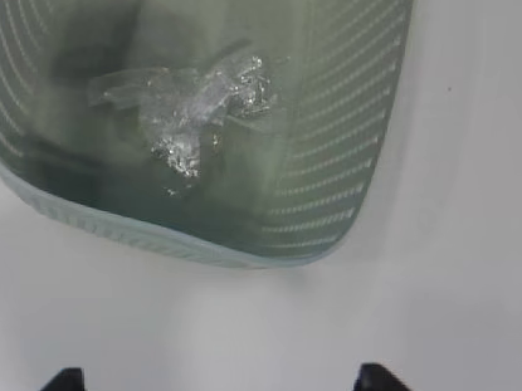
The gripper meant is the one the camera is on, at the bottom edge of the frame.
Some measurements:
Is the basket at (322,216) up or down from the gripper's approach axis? down
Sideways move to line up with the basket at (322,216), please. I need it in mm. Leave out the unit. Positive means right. +48
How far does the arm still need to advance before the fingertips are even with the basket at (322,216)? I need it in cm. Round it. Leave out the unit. 15
